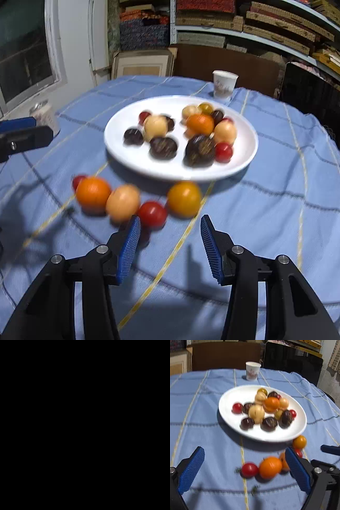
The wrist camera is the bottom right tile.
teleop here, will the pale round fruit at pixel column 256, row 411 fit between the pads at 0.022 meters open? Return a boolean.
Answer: False
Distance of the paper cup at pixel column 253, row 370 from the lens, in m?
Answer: 0.464 meters
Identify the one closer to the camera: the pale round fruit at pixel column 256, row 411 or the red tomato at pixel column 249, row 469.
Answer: The red tomato
